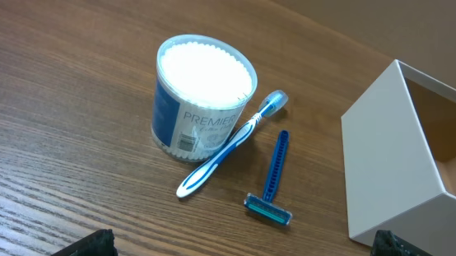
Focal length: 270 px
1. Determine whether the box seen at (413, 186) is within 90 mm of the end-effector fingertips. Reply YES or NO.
NO.
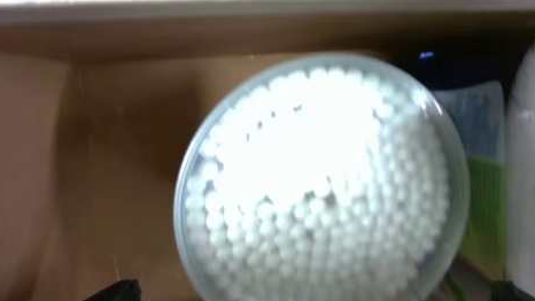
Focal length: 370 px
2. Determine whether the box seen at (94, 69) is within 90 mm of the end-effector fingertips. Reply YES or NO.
NO.
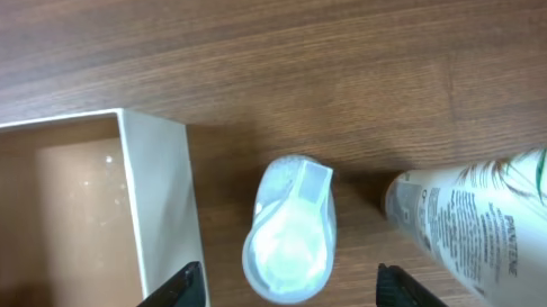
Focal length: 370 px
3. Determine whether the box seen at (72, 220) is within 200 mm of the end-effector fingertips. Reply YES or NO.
NO.
